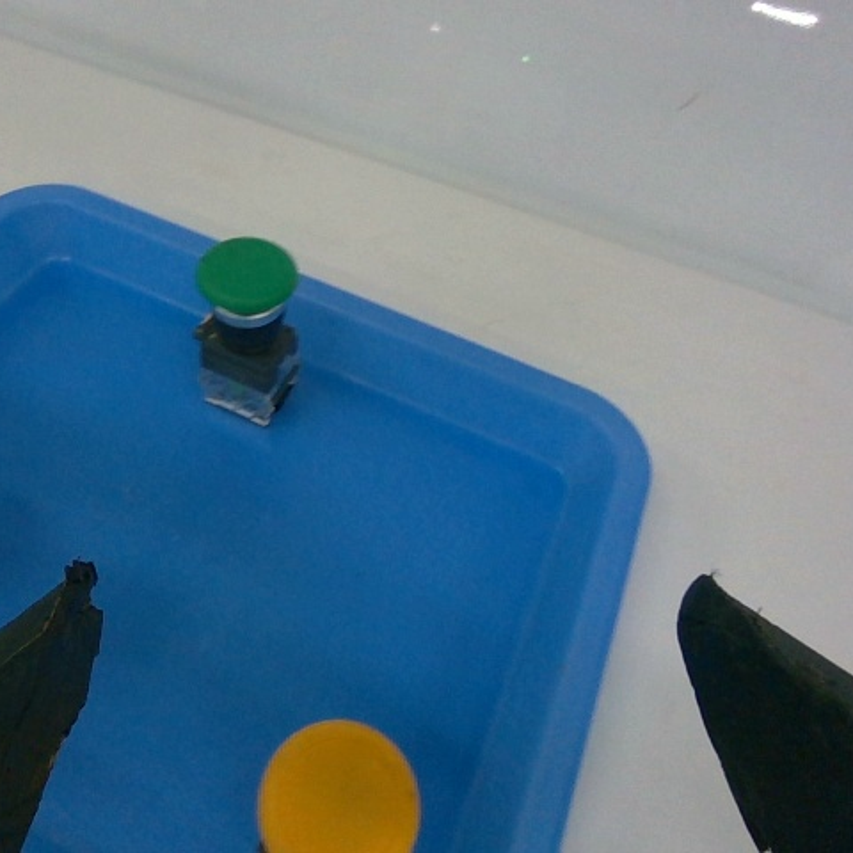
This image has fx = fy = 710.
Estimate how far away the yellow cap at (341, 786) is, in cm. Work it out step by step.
Actual span: about 3.6 cm
Opposite edges: (262, 786), (416, 786)
Span in the image = 416 - 262 = 154 px
Depth = focal length * actual span / span in the image = 710 * 3.6 / 154 = 16.6 cm
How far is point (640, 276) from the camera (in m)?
0.40
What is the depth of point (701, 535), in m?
0.30
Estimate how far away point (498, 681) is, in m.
0.26
